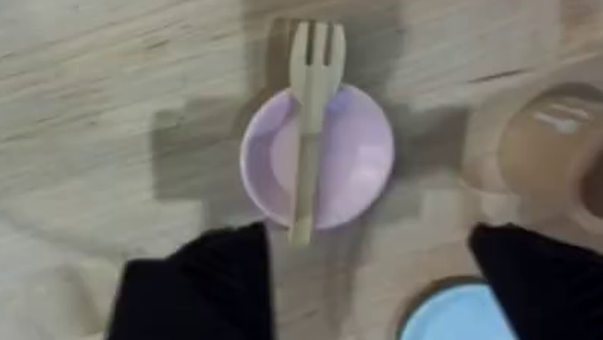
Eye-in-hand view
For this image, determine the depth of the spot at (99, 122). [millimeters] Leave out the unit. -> 266
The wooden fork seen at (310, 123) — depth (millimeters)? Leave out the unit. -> 274
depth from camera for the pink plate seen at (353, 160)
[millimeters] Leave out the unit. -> 295
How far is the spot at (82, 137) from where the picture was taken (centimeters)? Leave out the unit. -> 26.7
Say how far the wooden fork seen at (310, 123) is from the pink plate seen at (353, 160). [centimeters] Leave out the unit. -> 3.5
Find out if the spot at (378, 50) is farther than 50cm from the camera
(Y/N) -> N
